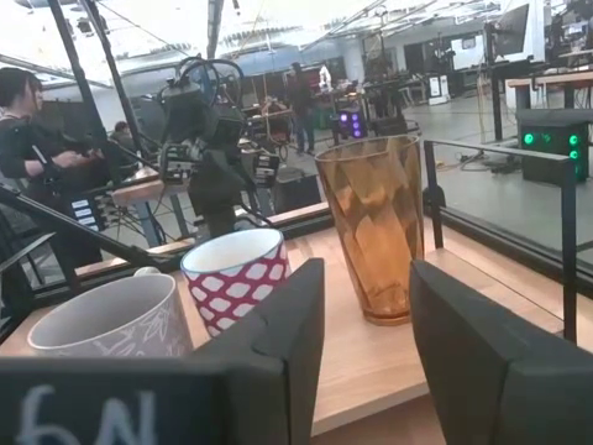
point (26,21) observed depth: 324 cm
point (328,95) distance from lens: 417 cm
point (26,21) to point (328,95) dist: 259 cm
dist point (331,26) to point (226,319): 428 cm
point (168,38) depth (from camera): 360 cm
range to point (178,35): 359 cm
